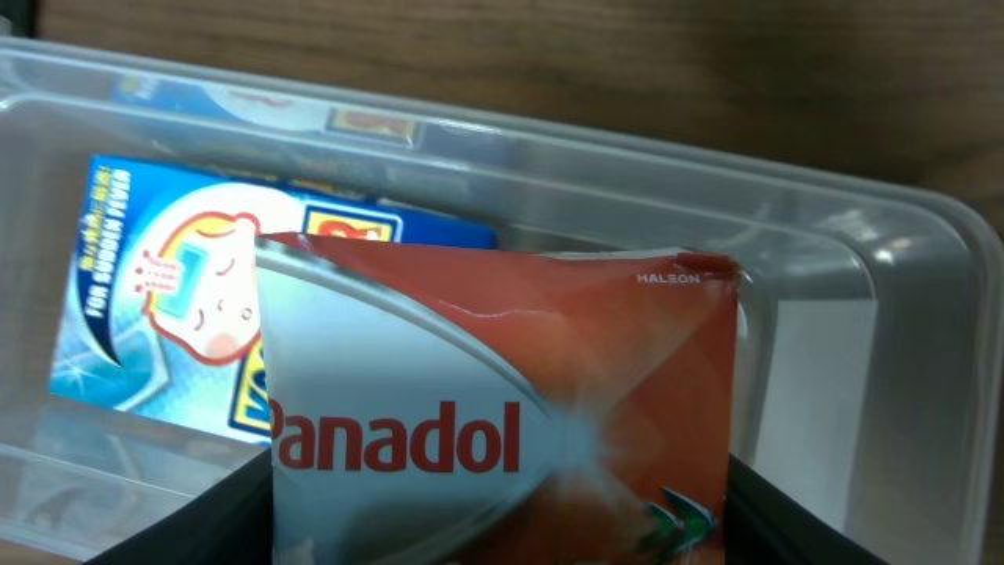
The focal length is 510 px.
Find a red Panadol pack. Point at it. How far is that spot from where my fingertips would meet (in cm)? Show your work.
Where the fingertips would meet: at (496, 467), depth ≈ 9.5 cm
Red Panadol pack: at (499, 383), depth ≈ 6.8 cm
Ahead = object depth - fingertip depth = 6.8 - 9.5 = -2.7 cm
Right of the fingertips ≈ 0.0 cm
Down from the fingertips ≈ -2.1 cm
Total distance = sqrt(ahead^2 + right^2 + down^2) = sqrt((-2.7)^2 + 0.0^2 + (-2.1)^2) = 3.4 cm
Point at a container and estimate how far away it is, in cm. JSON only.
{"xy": [912, 408], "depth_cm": 20.5}
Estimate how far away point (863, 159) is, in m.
0.213
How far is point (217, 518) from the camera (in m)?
0.061
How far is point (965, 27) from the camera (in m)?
0.214
